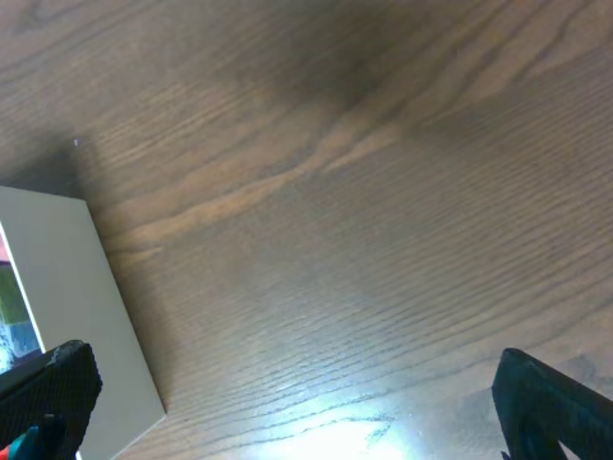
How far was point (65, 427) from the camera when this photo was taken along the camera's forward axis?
8.2 cm

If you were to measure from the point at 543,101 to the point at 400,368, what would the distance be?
208 mm

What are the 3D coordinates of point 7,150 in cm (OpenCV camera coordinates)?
(-26.8, -7.1, 35.6)

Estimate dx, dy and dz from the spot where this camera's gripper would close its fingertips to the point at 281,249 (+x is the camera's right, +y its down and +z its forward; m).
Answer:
(-0.015, -0.020, 0.215)

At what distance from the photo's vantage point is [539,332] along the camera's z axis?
279mm

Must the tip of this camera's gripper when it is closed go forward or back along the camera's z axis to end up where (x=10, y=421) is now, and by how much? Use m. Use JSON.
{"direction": "back", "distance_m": 0.029}

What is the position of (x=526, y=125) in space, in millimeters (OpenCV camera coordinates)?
(150, -71, 287)

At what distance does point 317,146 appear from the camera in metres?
0.310

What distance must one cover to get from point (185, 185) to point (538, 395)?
291mm

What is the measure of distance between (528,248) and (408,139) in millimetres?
109

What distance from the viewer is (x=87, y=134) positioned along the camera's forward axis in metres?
0.344

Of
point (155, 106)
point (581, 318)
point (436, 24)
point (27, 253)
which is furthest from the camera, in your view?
point (155, 106)

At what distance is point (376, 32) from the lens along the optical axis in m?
0.308

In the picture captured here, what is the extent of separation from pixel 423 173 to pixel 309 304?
4.91 inches

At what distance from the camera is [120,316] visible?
31.7 centimetres

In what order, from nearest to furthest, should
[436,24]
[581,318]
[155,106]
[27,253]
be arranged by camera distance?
[27,253], [581,318], [436,24], [155,106]

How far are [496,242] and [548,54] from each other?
0.438 feet

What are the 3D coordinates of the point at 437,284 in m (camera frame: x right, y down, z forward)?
(0.090, 0.038, 0.291)

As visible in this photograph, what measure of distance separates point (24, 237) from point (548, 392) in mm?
291

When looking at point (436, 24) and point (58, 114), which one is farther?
point (58, 114)

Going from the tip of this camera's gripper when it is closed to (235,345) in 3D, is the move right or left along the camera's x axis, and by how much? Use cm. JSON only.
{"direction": "left", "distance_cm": 5.0}

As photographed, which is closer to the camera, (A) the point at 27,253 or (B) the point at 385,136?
(A) the point at 27,253

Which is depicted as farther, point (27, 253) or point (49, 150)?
point (49, 150)

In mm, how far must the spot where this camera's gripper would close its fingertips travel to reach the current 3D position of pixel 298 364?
218

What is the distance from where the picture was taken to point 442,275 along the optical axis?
29.1 centimetres

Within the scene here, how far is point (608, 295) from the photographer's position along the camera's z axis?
10.75 inches

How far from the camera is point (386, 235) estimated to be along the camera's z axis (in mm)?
298
